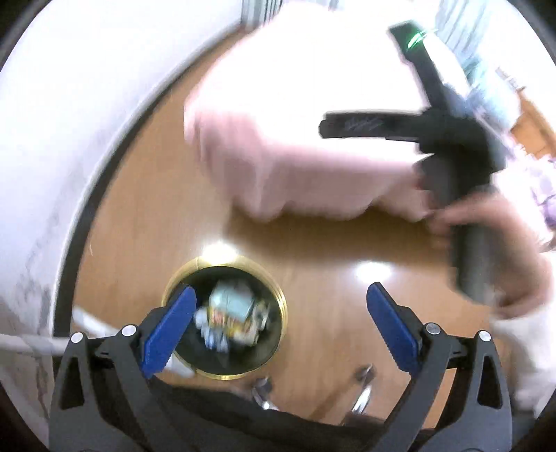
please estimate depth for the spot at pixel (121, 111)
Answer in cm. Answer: Roughly 68.6 cm from the viewpoint.
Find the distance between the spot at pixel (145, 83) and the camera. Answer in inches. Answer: I'd say 29.7 in.
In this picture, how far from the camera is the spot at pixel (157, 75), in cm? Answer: Estimated at 81.6 cm.
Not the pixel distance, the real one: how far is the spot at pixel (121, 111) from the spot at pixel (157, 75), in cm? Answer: Approximately 33.4 cm.
